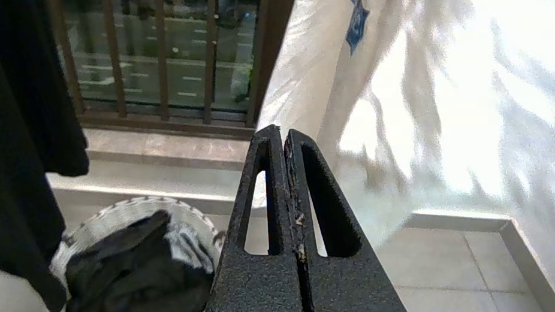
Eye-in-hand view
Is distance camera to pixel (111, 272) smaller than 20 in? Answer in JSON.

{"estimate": false}

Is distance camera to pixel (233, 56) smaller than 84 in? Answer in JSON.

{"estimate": true}

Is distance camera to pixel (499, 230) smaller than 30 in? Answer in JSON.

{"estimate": false}

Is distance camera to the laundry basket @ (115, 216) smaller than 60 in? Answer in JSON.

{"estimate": true}

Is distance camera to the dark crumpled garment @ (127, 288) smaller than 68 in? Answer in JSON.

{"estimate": true}

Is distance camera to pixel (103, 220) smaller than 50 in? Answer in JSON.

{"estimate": true}

